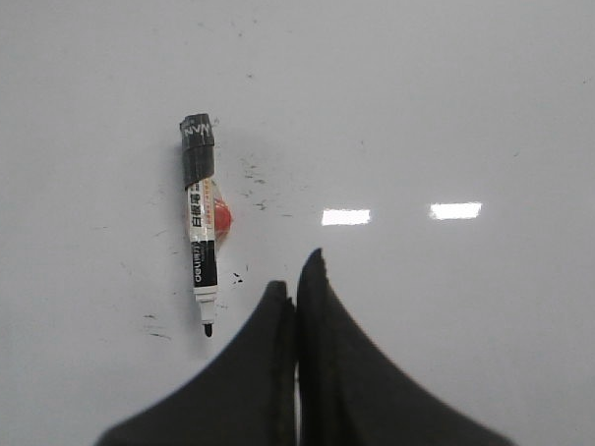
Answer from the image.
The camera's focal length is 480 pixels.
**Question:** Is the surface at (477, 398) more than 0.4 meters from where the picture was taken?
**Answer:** no

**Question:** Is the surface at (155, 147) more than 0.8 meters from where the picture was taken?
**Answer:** no

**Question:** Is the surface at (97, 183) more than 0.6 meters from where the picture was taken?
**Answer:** no

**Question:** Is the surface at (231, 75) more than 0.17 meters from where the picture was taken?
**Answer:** yes

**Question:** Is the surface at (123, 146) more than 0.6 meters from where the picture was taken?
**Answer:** no

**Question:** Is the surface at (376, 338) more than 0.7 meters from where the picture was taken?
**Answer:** no

